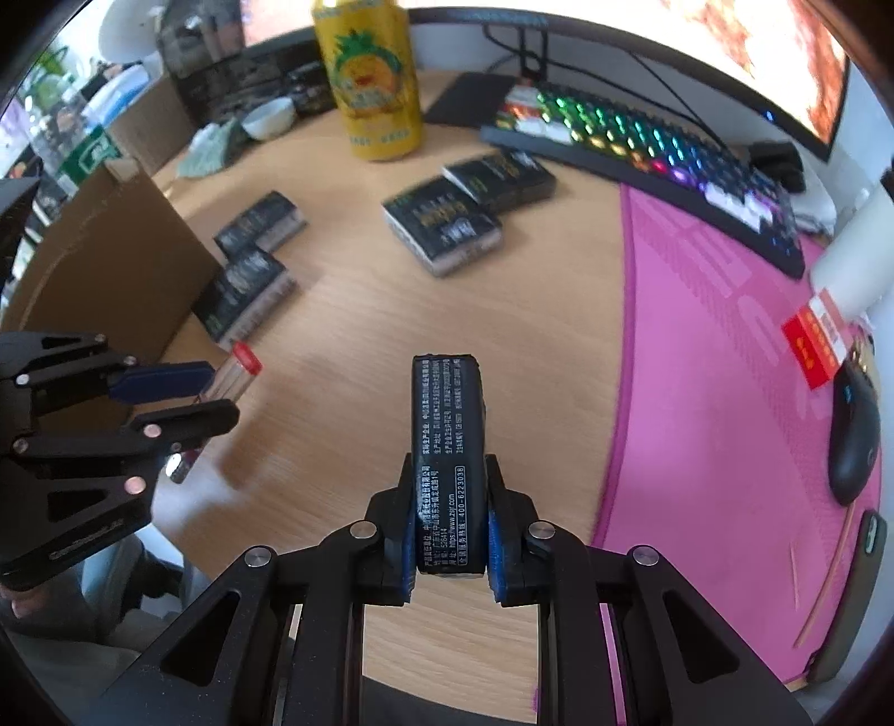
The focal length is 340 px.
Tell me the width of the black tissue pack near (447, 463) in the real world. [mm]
21 mm
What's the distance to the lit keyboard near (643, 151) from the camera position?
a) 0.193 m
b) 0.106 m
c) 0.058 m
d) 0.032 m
a) 0.193 m
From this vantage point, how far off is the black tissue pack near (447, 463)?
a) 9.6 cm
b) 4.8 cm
a) 9.6 cm
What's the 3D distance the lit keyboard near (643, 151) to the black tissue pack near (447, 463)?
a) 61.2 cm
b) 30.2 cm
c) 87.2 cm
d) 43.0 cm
b) 30.2 cm
